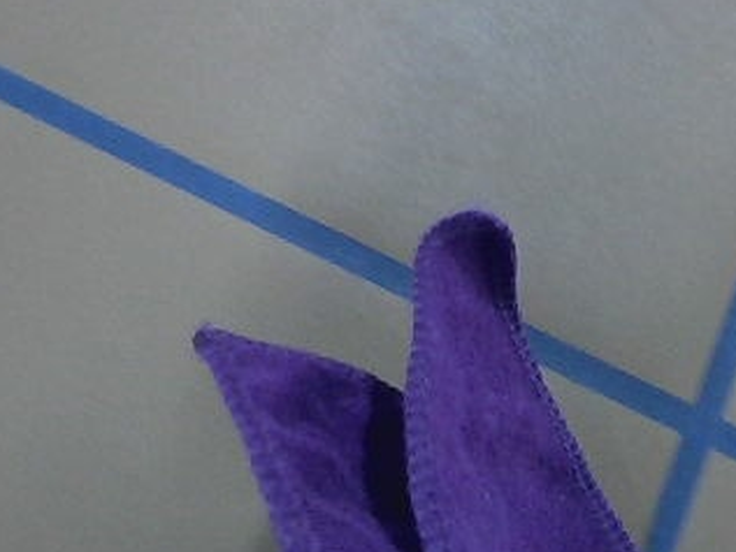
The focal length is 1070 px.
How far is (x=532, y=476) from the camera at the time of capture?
30.6 cm

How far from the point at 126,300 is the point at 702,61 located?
205 millimetres

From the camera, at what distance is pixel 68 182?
328 millimetres

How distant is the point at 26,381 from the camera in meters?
0.313

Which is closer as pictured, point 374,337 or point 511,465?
point 511,465

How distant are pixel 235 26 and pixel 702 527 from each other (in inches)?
8.39

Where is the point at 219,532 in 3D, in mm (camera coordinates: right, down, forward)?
(-43, 74, 311)

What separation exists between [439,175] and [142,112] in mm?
96

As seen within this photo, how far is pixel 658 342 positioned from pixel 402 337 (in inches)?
3.17

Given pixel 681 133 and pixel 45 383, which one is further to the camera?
pixel 681 133

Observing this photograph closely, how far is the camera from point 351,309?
1.081 feet

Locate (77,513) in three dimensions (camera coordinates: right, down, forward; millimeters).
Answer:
(-83, 68, 307)

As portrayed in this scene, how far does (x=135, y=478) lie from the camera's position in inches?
12.26

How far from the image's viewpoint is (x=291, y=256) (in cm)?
33.1

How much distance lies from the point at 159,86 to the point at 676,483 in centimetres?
20.2

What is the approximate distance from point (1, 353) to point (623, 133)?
207mm

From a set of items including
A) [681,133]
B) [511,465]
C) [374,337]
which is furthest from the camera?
[681,133]

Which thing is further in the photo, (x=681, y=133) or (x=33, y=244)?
(x=681, y=133)

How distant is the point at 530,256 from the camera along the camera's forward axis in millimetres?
339

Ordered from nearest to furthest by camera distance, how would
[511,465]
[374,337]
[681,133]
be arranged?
[511,465] < [374,337] < [681,133]

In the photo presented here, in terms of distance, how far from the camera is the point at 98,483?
1.016ft

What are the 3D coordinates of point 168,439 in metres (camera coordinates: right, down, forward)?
(-0.058, 0.048, 0.315)

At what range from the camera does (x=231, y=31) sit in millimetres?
344
